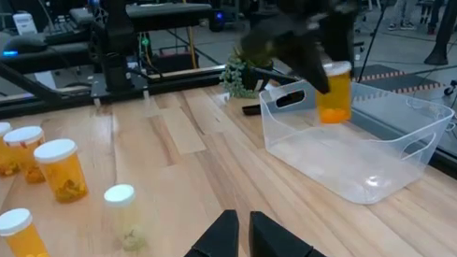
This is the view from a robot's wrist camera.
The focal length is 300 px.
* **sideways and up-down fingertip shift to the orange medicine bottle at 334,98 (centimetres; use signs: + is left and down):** [-13.3, -0.7]
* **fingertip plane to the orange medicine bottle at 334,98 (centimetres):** 28.4
